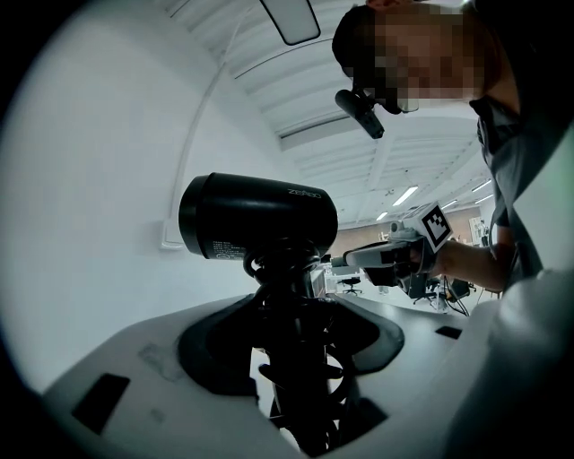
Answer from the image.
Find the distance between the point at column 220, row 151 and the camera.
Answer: Looks like 51.3 cm.
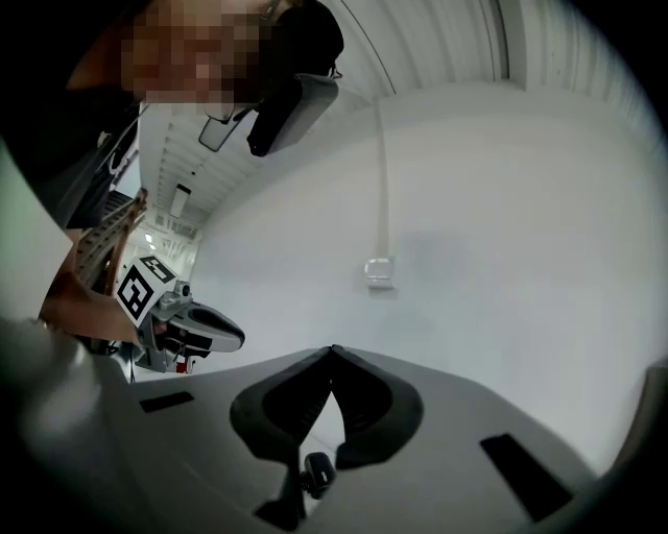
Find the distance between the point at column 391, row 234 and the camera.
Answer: Looks like 44.1 cm.
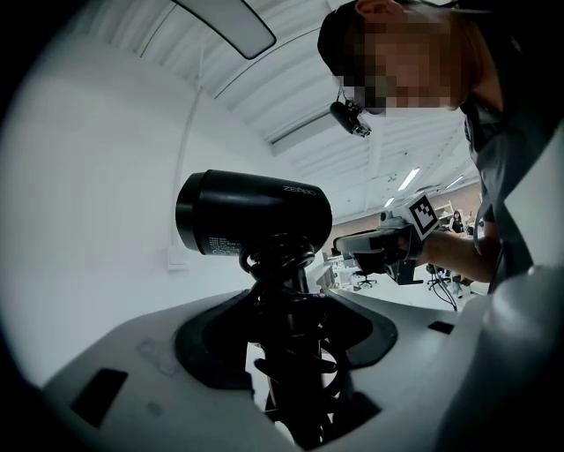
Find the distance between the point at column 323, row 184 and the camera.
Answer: Looks like 229.5 cm.
